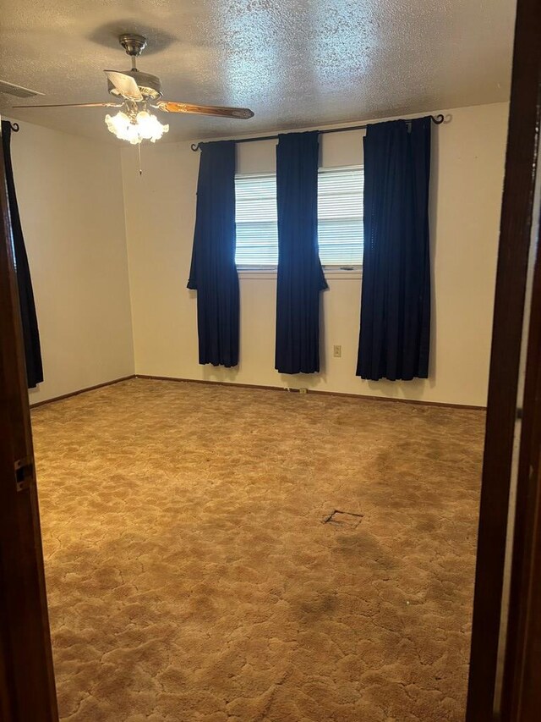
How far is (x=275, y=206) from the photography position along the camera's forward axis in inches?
189

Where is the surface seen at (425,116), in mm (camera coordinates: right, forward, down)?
(1246, 4066, -1962)

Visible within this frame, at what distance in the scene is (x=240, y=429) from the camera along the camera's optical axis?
155 inches

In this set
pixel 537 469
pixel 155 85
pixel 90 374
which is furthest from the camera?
pixel 90 374

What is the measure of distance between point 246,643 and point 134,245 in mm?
4634

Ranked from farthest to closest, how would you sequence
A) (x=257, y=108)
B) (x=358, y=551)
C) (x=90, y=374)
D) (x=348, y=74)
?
(x=90, y=374)
(x=257, y=108)
(x=348, y=74)
(x=358, y=551)

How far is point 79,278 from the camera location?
4.98 metres

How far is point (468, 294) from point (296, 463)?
2169 millimetres

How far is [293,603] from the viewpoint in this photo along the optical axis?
1.91 m

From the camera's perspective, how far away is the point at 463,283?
4.25m

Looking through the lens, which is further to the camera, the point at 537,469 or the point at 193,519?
the point at 193,519

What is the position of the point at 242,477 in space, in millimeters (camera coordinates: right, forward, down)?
(-171, 3053, 703)

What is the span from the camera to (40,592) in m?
0.81

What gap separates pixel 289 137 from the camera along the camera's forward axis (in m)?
4.48

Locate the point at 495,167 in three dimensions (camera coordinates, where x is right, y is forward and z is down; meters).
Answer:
(1.78, 4.00, -1.53)

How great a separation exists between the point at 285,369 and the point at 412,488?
215cm

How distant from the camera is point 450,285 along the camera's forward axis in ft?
14.1

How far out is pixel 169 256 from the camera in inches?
212

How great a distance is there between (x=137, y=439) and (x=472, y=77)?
11.1ft

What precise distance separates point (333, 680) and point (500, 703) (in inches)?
39.8

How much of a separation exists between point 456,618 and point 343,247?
3.40 meters

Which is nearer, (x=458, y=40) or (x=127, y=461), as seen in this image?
(x=458, y=40)
